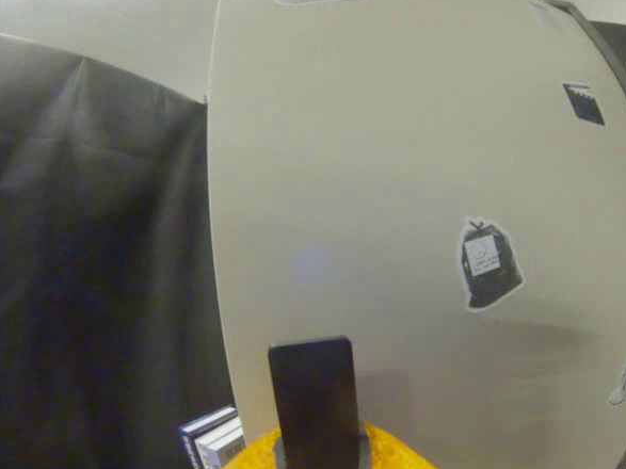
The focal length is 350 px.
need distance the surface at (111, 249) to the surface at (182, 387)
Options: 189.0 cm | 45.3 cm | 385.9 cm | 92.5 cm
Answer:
45.3 cm
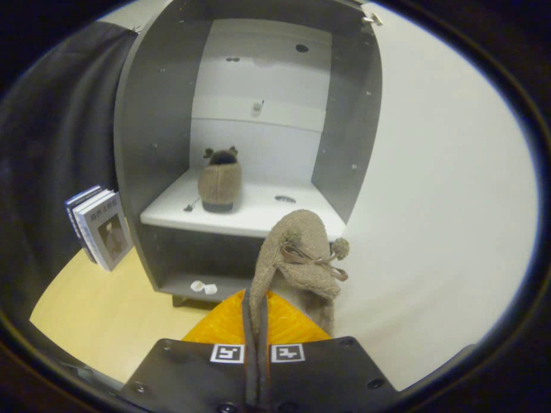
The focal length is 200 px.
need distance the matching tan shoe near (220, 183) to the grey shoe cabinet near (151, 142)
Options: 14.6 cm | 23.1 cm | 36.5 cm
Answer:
14.6 cm
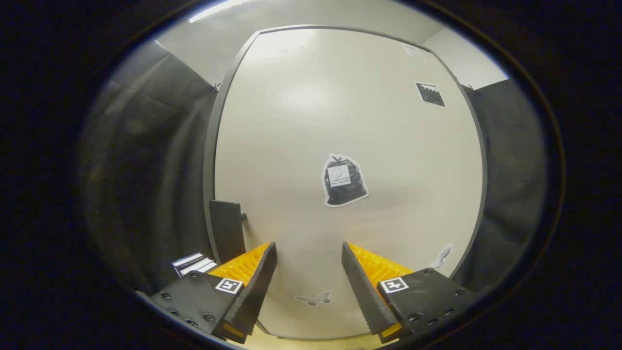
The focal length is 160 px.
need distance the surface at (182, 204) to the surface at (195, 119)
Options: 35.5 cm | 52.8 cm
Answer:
52.8 cm
